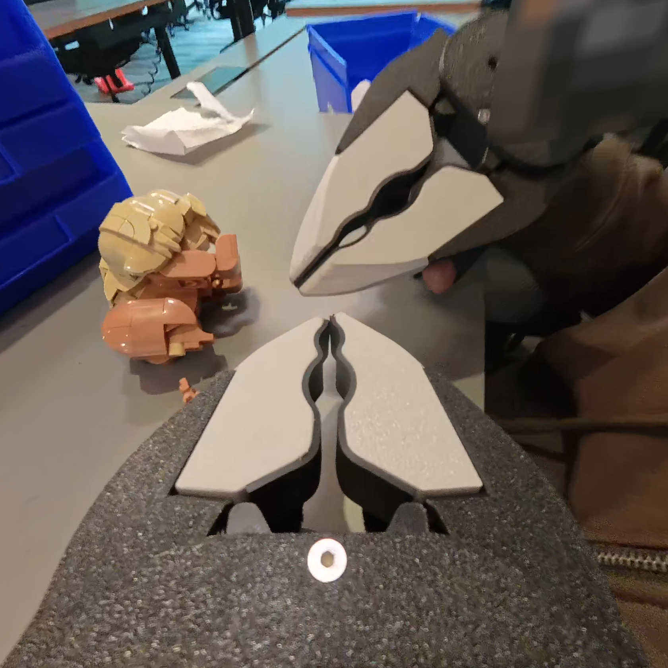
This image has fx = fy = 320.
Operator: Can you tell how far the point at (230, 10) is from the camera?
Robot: roughly 3281 millimeters
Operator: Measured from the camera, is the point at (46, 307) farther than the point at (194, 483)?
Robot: yes
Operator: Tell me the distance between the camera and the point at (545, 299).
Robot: roughly 286 millimeters
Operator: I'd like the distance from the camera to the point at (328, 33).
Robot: roughly 601 millimeters
